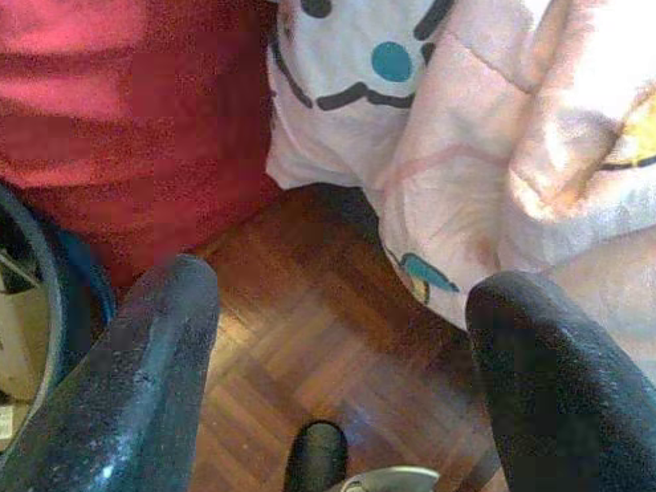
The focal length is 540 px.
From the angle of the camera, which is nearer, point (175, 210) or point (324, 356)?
point (175, 210)

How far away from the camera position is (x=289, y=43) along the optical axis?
0.383 metres

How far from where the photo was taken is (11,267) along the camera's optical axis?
0.447m

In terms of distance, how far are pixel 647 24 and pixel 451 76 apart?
0.098m

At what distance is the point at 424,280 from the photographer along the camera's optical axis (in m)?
0.447

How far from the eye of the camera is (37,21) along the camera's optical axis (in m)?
0.285

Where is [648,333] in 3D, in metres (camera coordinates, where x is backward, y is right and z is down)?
(-0.330, 0.194, 0.053)

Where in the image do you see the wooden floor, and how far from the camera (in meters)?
(302, 346), 0.668 meters

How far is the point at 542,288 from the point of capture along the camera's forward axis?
0.091 meters

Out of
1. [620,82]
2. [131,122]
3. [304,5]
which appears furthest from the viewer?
[131,122]

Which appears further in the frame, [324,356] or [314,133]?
[324,356]

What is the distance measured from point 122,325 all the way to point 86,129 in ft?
1.162

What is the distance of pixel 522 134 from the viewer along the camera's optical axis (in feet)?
0.995

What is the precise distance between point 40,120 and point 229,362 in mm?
387

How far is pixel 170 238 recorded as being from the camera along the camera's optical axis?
575 millimetres

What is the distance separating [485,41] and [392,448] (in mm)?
502

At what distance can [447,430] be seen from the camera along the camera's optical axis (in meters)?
0.660

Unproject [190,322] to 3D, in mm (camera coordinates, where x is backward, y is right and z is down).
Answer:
(-80, -21, 12)
